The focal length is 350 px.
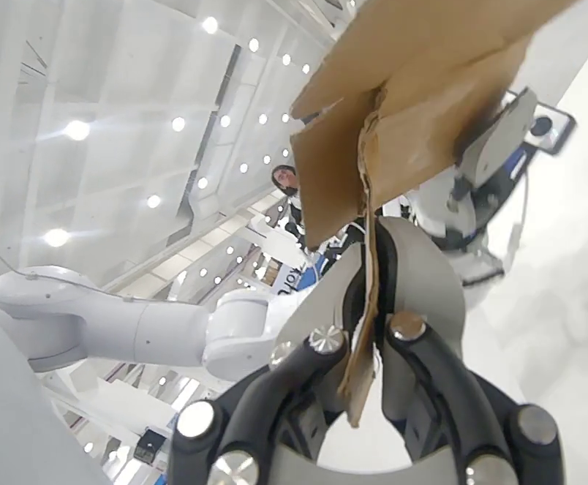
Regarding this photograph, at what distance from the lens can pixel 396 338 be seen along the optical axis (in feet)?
0.271

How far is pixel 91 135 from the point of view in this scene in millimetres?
4525

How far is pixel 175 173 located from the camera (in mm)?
5743

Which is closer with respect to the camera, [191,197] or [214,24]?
[214,24]

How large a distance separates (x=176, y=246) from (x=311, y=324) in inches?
255.68

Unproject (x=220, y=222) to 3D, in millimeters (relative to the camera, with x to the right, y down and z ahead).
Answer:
(-1278, -355, 6905)

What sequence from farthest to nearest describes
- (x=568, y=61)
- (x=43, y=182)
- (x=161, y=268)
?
(x=161, y=268) > (x=43, y=182) > (x=568, y=61)

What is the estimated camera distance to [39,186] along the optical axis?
429.3 centimetres

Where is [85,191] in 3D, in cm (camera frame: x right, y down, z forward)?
(-254.1, -62.2, 478.6)

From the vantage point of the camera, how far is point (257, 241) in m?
6.798

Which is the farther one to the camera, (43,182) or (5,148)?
(43,182)

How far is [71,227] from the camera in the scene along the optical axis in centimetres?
483.6

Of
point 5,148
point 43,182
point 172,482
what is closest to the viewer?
point 172,482

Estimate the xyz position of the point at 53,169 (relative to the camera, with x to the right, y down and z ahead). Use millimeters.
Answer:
(-2651, -808, 4339)

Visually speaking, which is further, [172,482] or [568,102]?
[568,102]

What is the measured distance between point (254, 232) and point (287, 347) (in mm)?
6809

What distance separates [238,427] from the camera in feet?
0.225

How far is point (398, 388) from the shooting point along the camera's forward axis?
8.5 cm

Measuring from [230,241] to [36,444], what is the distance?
21.094 ft

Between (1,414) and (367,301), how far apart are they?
0.382 meters

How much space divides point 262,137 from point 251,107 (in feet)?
2.041

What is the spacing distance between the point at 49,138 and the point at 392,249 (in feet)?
16.235

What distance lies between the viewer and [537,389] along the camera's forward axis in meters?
0.290
